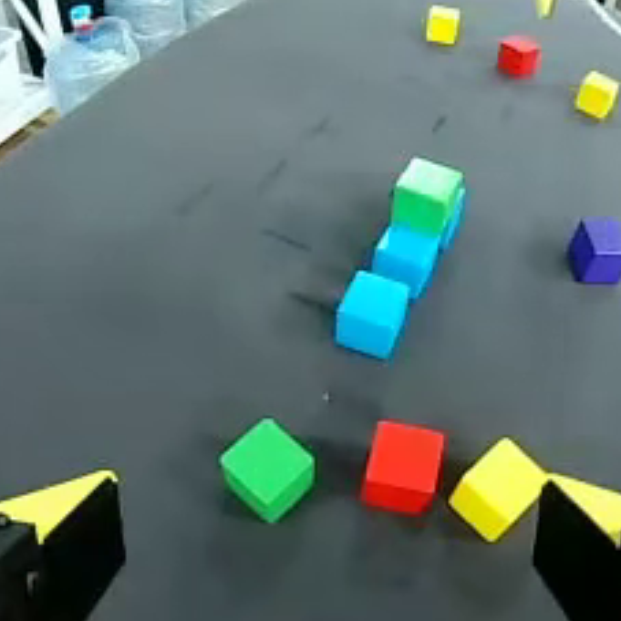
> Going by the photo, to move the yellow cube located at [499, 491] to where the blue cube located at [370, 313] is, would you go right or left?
left
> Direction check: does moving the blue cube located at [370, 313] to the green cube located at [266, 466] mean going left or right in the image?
left
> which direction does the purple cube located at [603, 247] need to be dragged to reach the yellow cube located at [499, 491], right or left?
left
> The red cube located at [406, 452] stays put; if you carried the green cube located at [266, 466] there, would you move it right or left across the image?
right
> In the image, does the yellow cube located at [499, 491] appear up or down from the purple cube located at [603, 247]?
down
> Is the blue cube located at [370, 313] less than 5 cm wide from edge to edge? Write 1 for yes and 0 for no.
1
